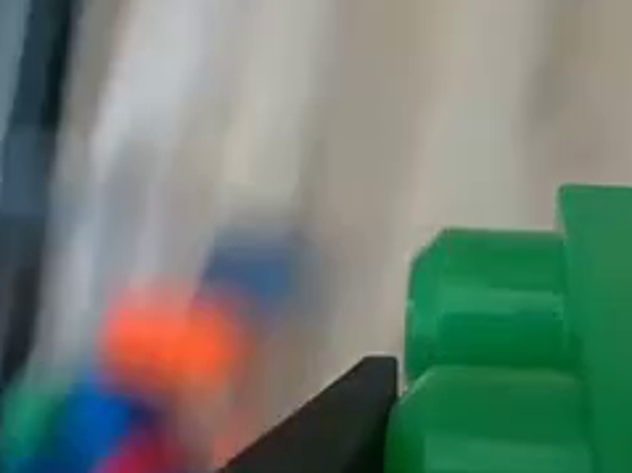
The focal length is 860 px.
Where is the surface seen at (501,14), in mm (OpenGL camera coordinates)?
(78, 94, -355)

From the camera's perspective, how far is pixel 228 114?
411 mm

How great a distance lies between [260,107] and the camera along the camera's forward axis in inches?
15.91

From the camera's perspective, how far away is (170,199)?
1.389ft

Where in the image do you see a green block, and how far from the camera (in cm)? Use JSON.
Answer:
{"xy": [601, 432], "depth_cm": 7.2}

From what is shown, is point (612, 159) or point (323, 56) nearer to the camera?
point (612, 159)

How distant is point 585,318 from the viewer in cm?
8.7

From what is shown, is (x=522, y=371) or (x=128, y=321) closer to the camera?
(x=522, y=371)

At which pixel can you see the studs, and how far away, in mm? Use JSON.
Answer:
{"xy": [482, 299], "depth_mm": 95}

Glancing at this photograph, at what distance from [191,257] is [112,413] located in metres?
0.08

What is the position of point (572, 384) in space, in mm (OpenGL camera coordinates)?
(25, -15, -81)

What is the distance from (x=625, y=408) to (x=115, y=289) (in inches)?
15.00

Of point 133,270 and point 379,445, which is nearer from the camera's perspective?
point 379,445

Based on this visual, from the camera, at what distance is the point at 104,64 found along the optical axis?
0.44m

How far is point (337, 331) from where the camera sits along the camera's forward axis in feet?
1.26

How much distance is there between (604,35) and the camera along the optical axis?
0.34 metres

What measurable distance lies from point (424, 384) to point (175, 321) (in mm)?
326

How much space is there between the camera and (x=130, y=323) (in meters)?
0.41
